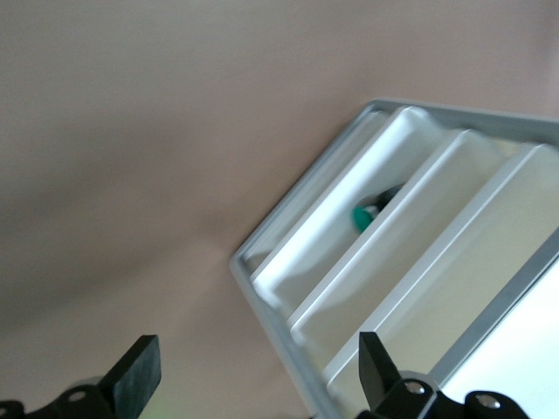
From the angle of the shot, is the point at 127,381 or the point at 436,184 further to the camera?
the point at 436,184

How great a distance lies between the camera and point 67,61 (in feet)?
0.987

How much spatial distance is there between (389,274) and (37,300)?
0.380 meters

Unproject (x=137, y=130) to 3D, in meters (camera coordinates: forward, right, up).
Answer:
(0.346, -0.149, 0.085)

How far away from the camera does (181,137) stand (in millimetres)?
367

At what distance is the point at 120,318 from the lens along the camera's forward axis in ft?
1.396

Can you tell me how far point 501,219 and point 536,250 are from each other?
0.036m

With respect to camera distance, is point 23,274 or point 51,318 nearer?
point 23,274

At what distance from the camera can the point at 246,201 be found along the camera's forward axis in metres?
0.431

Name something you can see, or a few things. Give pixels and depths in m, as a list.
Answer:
- button (365,216): 0.380 m

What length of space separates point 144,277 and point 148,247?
4.2 cm

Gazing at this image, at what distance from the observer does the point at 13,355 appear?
0.388 metres

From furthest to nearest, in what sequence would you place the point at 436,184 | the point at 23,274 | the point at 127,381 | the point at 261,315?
the point at 23,274 → the point at 261,315 → the point at 436,184 → the point at 127,381

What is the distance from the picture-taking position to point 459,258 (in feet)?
0.853

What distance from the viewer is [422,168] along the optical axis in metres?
0.322

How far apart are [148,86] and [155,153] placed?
0.221 ft

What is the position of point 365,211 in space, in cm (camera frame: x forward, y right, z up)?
(38.1, 9.4, 0.2)

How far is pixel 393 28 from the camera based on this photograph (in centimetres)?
41.3
